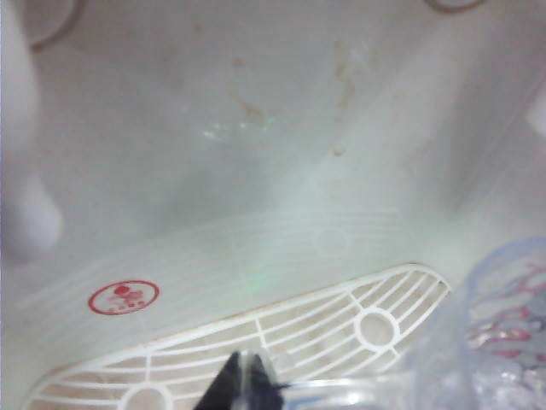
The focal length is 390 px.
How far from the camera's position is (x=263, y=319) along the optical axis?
198 mm

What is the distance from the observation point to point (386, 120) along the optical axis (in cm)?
12.3

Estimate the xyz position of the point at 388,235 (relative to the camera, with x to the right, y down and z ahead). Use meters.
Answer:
(0.051, 0.014, 0.184)

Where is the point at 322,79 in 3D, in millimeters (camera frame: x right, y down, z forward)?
(11, -33, 102)

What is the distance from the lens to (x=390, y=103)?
118 mm

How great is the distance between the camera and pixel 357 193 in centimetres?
14.9

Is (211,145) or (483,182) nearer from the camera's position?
(211,145)

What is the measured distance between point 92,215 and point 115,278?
36mm

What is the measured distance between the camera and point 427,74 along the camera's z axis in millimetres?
114

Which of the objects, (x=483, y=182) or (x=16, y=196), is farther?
(x=483, y=182)

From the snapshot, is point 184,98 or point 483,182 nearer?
point 184,98

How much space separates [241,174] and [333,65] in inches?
1.63

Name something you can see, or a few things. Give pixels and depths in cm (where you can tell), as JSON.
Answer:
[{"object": "red round stamp", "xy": [124, 297], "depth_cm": 14.9}, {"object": "plastic mug", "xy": [503, 342]}, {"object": "white drip grille", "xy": [281, 328], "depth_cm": 19.9}]

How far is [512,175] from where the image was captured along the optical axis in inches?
6.20

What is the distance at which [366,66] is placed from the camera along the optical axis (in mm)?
104

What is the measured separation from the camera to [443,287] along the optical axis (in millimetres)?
213

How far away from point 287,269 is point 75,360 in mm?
103
